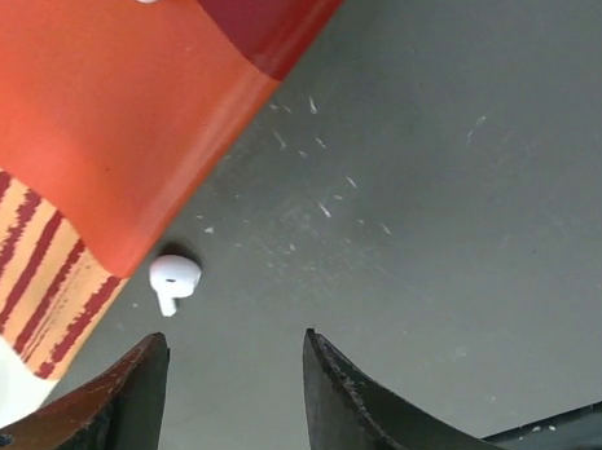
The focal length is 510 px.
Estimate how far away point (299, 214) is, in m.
0.162
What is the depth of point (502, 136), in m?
0.131
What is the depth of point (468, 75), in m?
0.125
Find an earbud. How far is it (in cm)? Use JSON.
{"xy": [175, 274], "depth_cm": 17.9}
